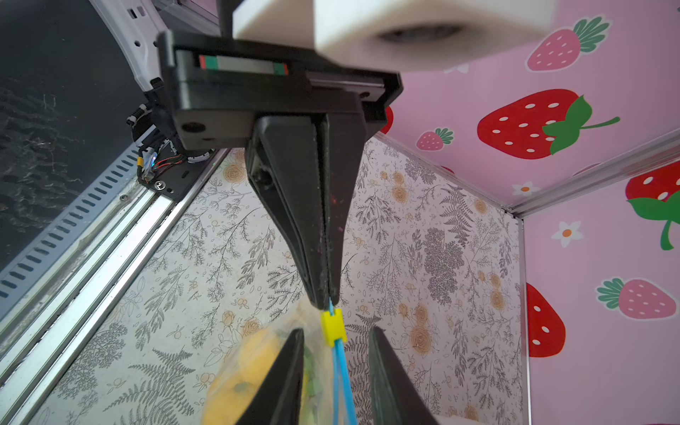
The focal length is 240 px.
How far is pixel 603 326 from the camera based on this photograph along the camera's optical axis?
1.428 feet

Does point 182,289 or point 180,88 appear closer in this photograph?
point 180,88

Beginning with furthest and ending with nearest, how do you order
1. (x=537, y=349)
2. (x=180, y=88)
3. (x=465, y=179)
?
1. (x=465, y=179)
2. (x=537, y=349)
3. (x=180, y=88)

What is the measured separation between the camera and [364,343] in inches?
16.12

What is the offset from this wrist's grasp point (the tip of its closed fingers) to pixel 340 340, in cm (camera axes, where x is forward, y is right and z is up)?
(1.2, 0.3, -0.5)

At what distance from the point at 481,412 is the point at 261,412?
1.806 feet

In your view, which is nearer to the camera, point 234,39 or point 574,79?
point 234,39

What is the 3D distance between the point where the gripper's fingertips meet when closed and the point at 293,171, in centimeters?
6.5

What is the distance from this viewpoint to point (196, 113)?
0.078 m

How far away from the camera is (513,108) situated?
498 mm

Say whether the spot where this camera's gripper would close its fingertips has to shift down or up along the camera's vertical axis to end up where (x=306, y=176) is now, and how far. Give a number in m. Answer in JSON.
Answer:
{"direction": "up", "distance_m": 0.061}

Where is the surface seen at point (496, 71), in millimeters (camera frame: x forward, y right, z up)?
(457, 308, 243)

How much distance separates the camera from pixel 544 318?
1.726 feet

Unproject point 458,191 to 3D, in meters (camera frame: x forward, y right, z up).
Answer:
(0.618, 0.315, 0.038)

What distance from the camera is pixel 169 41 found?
75mm

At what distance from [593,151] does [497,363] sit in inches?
18.31

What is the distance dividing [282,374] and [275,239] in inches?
14.62

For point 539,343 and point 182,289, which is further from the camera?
point 539,343

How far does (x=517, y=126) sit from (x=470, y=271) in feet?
1.037

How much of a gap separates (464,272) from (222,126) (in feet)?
1.878

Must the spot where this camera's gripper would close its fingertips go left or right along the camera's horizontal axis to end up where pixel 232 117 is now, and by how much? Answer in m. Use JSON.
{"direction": "left", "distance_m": 0.036}

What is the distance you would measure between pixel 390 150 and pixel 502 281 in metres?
0.390

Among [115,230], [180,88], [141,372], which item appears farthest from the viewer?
[115,230]

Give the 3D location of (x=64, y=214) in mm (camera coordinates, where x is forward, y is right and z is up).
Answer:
(345, -394, -10)

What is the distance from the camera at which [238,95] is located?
8.1 centimetres

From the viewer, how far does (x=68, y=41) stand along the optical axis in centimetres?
44.1

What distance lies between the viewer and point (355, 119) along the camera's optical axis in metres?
0.100
